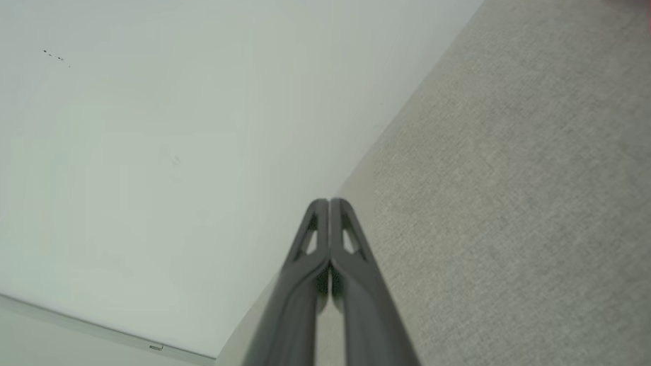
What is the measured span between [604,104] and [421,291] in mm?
156

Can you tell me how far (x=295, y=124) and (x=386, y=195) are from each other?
1.164ft

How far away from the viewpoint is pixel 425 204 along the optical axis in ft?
0.918

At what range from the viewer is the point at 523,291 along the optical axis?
178 millimetres

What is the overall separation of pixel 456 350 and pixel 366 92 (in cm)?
49.9

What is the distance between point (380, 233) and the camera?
32.0 cm

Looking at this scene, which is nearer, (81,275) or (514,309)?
(514,309)

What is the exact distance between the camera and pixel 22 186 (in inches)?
30.32

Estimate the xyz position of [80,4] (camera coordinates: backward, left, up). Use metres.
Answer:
(-0.566, 0.409, 0.298)

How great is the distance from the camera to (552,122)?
20.9 cm

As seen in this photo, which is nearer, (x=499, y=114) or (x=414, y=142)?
(x=499, y=114)

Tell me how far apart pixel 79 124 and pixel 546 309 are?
0.810m

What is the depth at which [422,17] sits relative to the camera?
555 millimetres

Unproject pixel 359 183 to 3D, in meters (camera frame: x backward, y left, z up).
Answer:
(-0.429, -0.041, 0.001)

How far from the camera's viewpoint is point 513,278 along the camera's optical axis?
0.185m

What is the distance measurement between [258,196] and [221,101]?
0.702 feet

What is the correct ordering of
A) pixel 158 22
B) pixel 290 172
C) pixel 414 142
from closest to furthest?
1. pixel 414 142
2. pixel 158 22
3. pixel 290 172

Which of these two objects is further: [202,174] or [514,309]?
[202,174]

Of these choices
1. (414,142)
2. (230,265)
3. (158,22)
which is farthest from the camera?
(230,265)

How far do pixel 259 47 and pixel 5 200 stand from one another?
73.3 cm

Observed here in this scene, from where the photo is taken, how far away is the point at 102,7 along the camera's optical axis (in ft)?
1.861

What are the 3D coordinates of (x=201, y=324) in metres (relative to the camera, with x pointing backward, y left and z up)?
(-0.998, 0.363, -0.413)

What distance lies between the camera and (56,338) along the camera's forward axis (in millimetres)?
977
